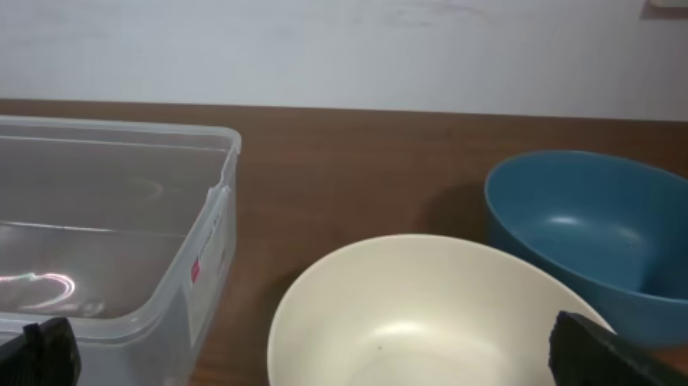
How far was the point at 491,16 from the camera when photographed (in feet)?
1.909

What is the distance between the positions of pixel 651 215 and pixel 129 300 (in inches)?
15.80

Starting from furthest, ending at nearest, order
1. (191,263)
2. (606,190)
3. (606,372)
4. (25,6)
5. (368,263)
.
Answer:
(25,6), (606,190), (368,263), (191,263), (606,372)

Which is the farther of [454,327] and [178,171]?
[178,171]

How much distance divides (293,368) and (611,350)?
19.0cm

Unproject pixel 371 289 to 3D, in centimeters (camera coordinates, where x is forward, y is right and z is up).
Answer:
(29.4, 1.6, -5.9)

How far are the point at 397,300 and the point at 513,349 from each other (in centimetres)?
7.3

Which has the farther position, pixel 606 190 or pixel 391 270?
pixel 606 190

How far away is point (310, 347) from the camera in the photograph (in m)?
0.264

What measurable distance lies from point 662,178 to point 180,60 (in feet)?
1.789

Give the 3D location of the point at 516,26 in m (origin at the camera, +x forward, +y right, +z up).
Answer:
(0.589, 0.212, 0.207)

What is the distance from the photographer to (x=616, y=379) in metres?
0.080

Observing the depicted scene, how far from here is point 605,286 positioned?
0.881ft

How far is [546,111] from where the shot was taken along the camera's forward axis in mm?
645

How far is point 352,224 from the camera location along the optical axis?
40.8 centimetres

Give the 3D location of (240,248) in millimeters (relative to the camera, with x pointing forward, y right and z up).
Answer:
(371, -84, -45)

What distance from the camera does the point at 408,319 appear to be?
30.7 centimetres

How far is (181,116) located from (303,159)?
0.209 metres

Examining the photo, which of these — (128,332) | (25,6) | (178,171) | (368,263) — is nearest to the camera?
(128,332)

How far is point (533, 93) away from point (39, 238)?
0.594 m

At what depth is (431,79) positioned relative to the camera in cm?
62.5

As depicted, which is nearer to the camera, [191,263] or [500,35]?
[191,263]

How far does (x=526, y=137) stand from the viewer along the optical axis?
573 millimetres
